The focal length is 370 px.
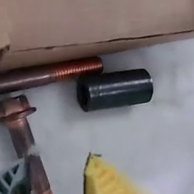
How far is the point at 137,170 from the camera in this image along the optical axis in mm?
203

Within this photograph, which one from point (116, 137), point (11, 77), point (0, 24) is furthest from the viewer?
point (116, 137)

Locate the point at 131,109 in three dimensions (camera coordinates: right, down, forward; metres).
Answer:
(0.019, 0.007, 0.206)

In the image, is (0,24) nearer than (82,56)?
Yes

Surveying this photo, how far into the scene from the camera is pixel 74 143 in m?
0.19

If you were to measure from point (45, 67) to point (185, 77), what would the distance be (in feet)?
0.30

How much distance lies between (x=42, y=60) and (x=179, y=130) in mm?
95

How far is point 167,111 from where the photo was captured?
0.708 ft

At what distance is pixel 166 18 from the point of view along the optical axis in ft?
0.72

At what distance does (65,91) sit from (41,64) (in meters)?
0.02

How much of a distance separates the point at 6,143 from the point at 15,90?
0.086ft

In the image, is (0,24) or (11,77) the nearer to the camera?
(0,24)

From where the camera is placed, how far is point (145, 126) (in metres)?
0.21

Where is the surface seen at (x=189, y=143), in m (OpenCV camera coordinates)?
(0.052, 0.027, 0.219)

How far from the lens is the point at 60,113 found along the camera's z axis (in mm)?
188

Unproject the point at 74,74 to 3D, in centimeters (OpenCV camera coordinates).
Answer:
(-1.1, -1.1, 18.2)

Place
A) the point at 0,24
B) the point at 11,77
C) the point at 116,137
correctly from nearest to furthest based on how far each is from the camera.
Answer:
the point at 0,24 → the point at 11,77 → the point at 116,137

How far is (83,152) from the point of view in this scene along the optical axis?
191mm

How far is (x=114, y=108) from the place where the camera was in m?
0.19

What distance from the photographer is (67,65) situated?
180mm

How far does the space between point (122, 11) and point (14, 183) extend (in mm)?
129

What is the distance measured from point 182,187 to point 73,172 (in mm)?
66

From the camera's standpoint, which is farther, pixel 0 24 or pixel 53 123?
pixel 53 123
